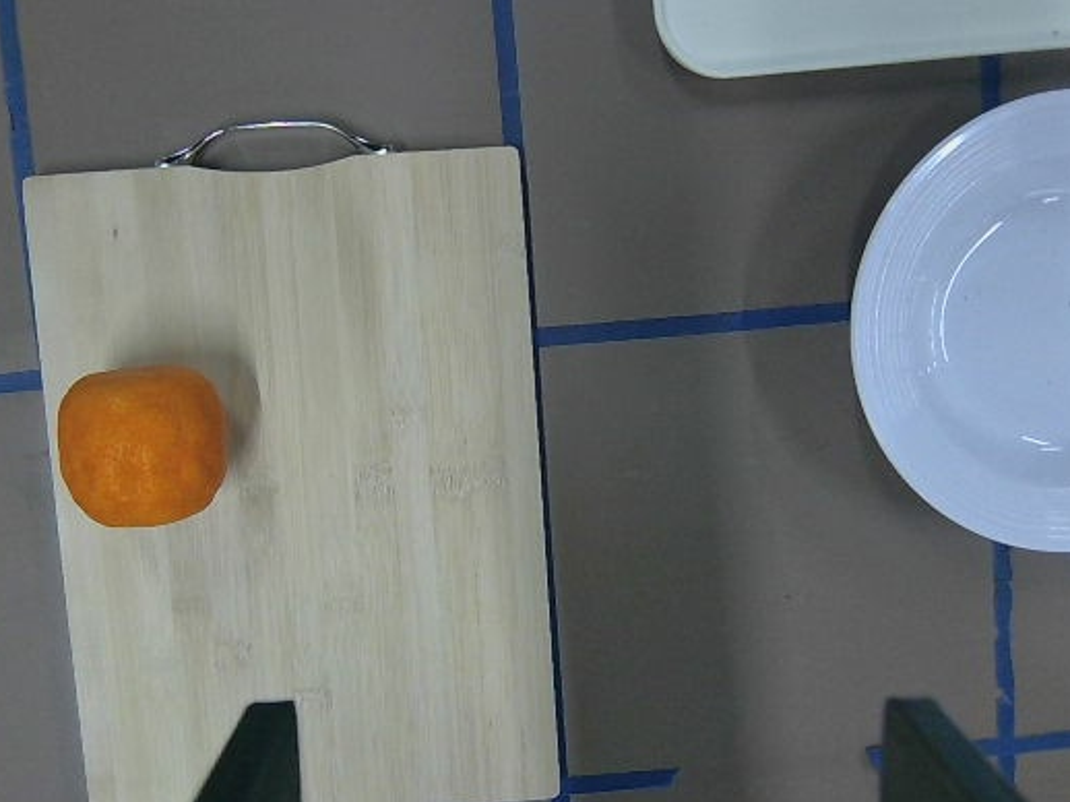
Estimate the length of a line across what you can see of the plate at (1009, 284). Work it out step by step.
True size ≈ 21.1 cm
Edges: (1006, 104), (1006, 542)
Size in the image = 542 - 104 = 438 px
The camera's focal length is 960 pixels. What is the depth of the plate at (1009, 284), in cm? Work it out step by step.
Depth = focal length × true size / size in the image = 960 × 21.1 / 438 = 46.2 cm
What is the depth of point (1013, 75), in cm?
48.3
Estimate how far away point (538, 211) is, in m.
0.483
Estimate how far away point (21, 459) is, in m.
0.488
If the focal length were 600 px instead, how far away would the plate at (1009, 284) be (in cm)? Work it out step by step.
Depth = focal length × true size / size in the image = 600 × 21.1 / 438 = 28.9 cm
